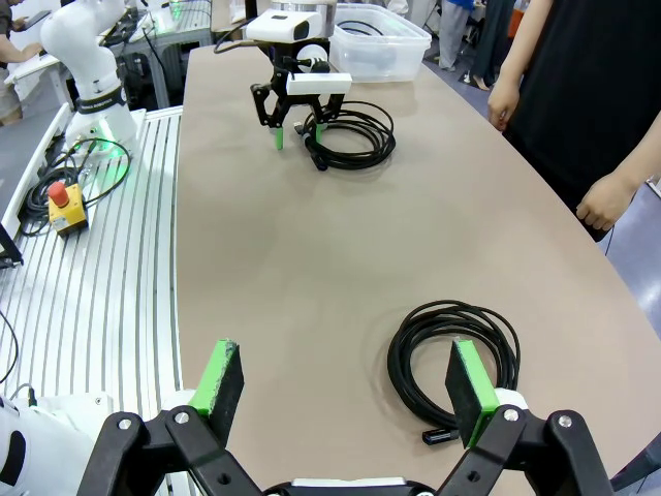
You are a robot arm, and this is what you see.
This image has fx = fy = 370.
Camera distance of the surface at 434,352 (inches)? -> About 14.5 in.
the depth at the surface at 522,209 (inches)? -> About 20.5 in.
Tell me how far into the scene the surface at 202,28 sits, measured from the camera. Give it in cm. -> About 159.9 cm.
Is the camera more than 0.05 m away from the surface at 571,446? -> Yes.
